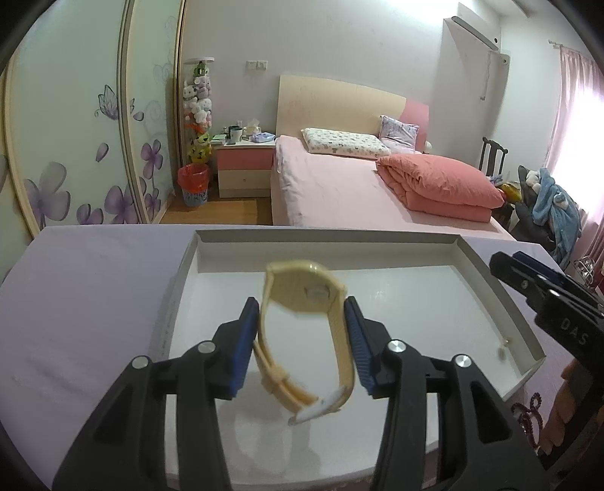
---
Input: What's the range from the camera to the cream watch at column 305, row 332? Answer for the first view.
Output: The depth is 17.4 centimetres.
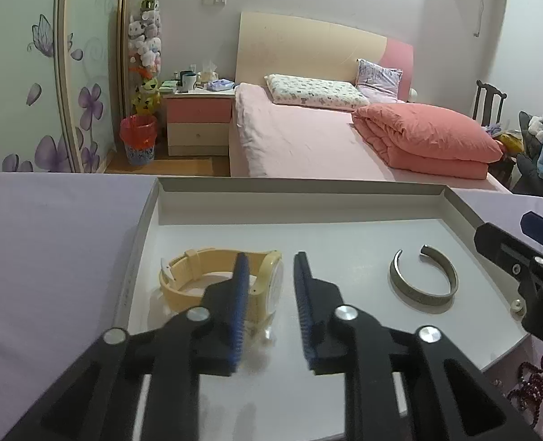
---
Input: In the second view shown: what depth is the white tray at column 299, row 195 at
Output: Approximately 25.7 centimetres.
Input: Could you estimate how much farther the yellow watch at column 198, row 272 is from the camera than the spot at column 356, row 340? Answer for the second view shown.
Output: Just about 10.8 centimetres.
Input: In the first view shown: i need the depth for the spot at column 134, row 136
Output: 98.7 centimetres from the camera.
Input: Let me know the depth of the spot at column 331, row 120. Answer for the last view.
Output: Roughly 146.1 centimetres from the viewpoint.
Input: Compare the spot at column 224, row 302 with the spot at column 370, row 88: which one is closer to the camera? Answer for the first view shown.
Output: It looks like the spot at column 224, row 302 is nearer.
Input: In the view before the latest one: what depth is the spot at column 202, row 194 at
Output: Estimated at 166.5 centimetres.
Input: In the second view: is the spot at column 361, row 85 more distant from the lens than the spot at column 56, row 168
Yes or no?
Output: yes
